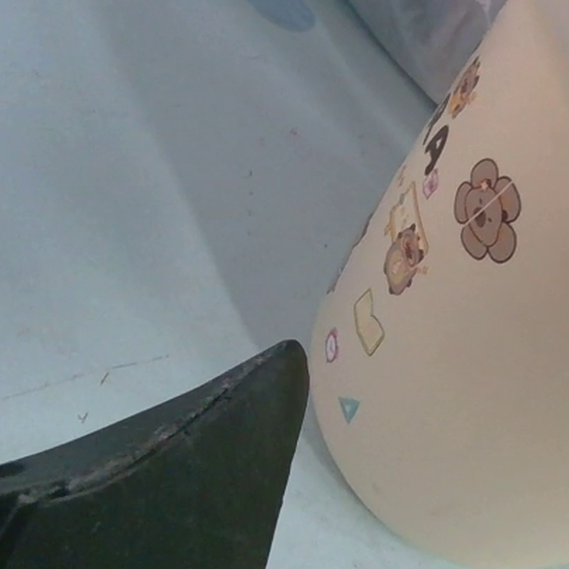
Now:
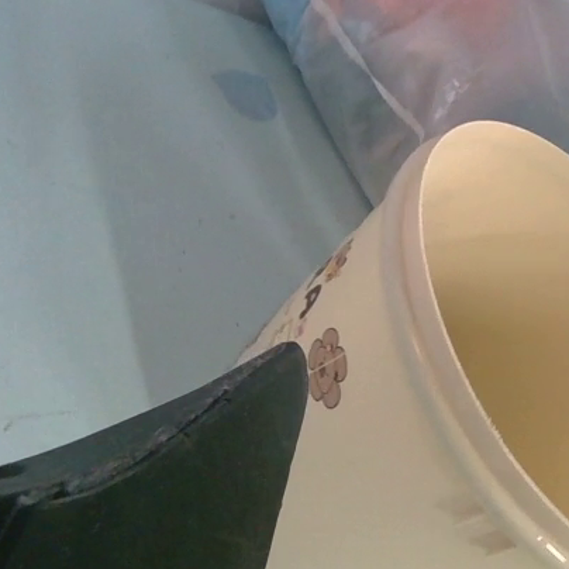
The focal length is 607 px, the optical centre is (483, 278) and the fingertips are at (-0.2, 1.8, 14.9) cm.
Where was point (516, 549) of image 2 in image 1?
out of view
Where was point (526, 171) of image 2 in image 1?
out of view
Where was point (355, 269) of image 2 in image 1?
[498, 78]
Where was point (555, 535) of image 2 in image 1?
out of view
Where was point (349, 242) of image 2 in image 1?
[475, 62]
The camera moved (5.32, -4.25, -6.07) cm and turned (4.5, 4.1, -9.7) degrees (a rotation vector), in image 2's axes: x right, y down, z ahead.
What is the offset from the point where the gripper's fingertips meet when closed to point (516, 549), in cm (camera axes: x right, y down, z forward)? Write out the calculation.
Same point in image 1: out of view, so can't triangulate
Estimated depth ≈ 20.6 cm
Right of the camera = (x − centre x) × depth ÷ focal length = (516 − 483) × 20.6 ÷ 607 = 1.1 cm
Down from the camera = (y − centre y) × depth ÷ focal length = (549 − 278) × 20.6 ÷ 607 = 9.2 cm
Offset = (right, down, depth) − fingertips = (1.1, 9.2, 20.6) − (-0.2, 1.8, 14.9) = (1.3, 7.4, 5.7) cm
Between the fingers? no
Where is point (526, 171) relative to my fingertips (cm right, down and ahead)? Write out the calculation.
Same point in image 1: out of view, so can't triangulate
Estimated depth ≈ 35.5 cm
Right of the camera = (x − centre x) × depth ÷ focal length = (526 − 483) × 35.5 ÷ 607 = 2.5 cm
Down from the camera = (y − centre y) × depth ÷ focal length = (171 − 278) × 35.5 ÷ 607 = -6.3 cm
Offset = (right, down, depth) − fingertips = (2.5, -6.3, 35.5) − (-0.2, 1.8, 14.9) = (2.7, -8.1, 20.6) cm
Between the fingers? no
